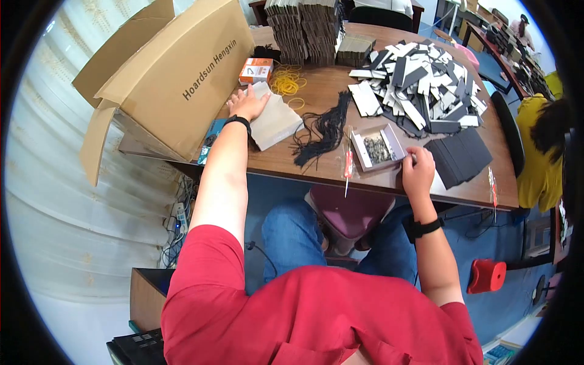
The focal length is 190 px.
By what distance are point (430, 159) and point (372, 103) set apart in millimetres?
225

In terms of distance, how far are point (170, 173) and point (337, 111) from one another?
124.4cm

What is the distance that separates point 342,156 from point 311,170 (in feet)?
0.270

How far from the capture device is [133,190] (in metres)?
0.801

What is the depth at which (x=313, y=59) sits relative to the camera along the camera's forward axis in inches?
22.41

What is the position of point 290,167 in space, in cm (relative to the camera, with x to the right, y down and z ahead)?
(-0.3, -2.1, 44.3)

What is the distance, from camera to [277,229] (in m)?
0.524

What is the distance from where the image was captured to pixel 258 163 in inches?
18.43

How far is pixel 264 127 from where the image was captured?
472mm

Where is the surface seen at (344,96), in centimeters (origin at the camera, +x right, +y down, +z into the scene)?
(15.4, -23.1, 49.3)

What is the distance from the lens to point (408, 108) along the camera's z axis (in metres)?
0.408

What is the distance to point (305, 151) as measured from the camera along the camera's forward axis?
45.2cm

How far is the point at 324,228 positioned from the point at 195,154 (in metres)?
0.601

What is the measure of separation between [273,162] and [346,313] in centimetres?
36.4

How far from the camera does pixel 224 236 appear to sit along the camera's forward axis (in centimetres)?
21.0

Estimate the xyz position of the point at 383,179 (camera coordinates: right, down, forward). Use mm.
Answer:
(208, 5, 388)

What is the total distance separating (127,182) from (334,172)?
3.643 ft

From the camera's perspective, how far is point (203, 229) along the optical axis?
0.208 m
